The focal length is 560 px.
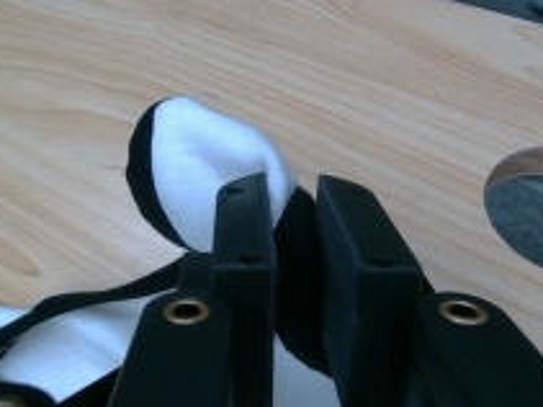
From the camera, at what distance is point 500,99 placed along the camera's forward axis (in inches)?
8.39

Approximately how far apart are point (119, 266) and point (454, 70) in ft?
0.48

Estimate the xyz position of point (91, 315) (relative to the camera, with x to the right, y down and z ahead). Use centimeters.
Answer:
(-5.6, 3.5, 17.3)

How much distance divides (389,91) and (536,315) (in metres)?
0.10

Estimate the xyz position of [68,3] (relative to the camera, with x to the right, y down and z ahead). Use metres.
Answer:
(-0.100, -0.098, 0.266)

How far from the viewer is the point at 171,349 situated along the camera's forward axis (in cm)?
6.4

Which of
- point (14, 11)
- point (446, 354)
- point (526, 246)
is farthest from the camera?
point (14, 11)

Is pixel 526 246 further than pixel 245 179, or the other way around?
pixel 526 246

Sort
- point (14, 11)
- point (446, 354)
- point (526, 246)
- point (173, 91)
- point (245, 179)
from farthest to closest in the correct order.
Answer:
point (14, 11) > point (173, 91) > point (526, 246) > point (245, 179) > point (446, 354)

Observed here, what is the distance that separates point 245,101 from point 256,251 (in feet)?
0.49

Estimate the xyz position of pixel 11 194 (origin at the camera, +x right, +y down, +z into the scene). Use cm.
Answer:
(-9.7, -0.3, 20.3)

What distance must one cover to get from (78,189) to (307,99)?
0.308ft

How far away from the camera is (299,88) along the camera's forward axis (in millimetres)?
223

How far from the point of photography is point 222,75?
23.0cm

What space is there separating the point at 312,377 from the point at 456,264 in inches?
2.27

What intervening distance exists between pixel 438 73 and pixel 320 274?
5.94 inches

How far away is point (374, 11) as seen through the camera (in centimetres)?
24.6

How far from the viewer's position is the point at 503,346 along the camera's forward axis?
66mm

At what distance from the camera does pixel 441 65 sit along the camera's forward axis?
225mm

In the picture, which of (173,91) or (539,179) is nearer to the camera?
(539,179)

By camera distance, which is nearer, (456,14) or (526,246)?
(526,246)

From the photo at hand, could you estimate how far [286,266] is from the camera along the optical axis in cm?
10.0

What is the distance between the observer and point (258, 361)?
77mm
